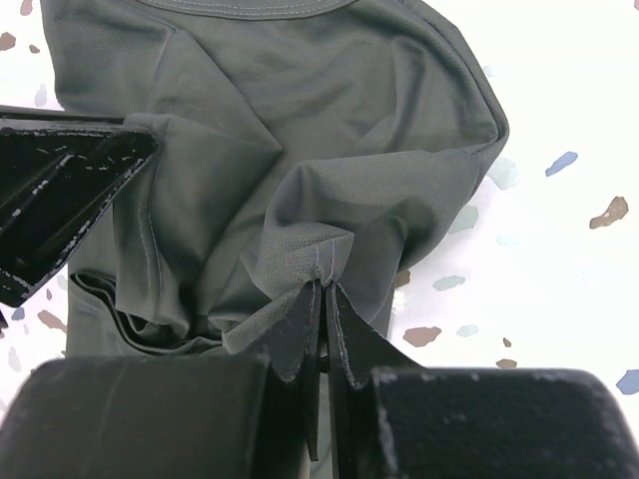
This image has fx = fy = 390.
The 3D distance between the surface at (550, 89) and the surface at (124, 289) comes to twenty-four centimetres.
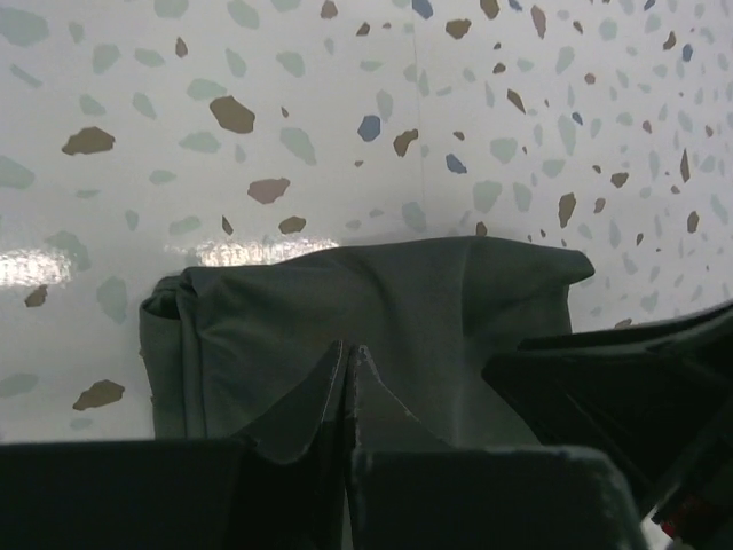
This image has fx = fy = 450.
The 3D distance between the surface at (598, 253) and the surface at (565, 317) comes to eight centimetres.
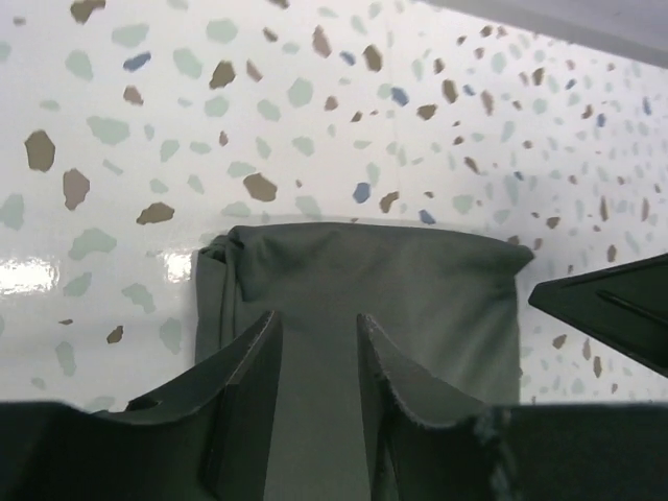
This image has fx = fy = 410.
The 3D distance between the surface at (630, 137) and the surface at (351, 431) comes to forty-two centimetres.
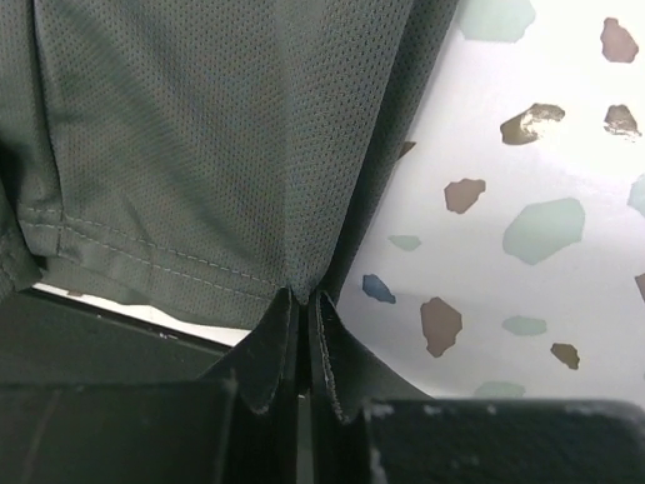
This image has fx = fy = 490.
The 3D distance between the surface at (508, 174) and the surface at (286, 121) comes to six centimetres.
